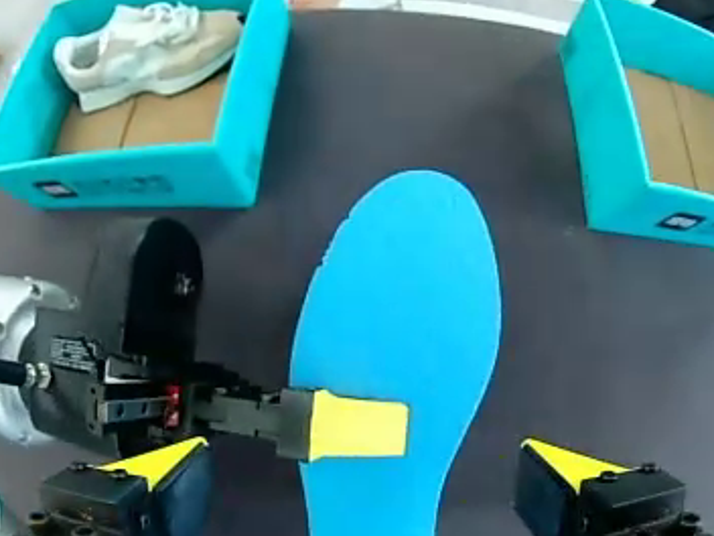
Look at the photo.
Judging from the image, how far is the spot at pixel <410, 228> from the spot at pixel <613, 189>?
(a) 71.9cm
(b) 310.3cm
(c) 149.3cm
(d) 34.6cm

d

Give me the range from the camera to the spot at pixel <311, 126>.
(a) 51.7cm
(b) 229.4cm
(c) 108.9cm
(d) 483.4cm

a

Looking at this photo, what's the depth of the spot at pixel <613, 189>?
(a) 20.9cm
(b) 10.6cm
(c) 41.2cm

c

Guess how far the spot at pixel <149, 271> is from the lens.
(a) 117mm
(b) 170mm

b

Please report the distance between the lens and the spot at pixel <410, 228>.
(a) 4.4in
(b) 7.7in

b

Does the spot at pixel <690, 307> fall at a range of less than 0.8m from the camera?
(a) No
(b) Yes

b

